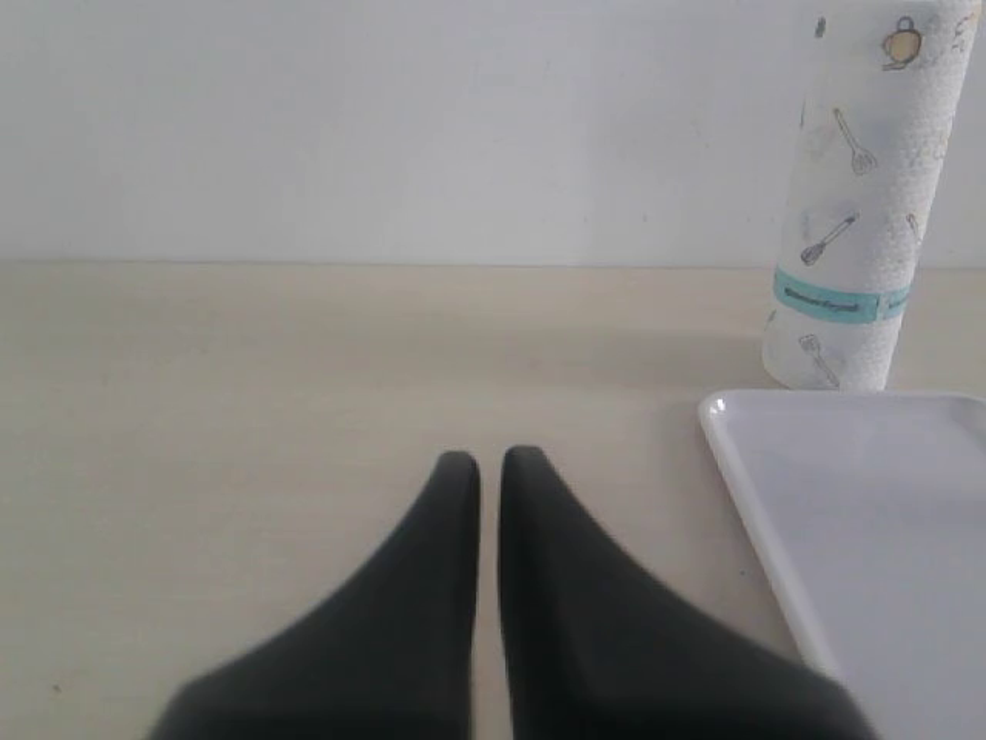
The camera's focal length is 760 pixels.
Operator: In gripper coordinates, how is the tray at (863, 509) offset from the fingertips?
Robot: Right by 19.7 centimetres; down by 15.8 centimetres; forward by 24.9 centimetres
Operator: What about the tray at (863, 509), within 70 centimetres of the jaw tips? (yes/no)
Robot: Yes
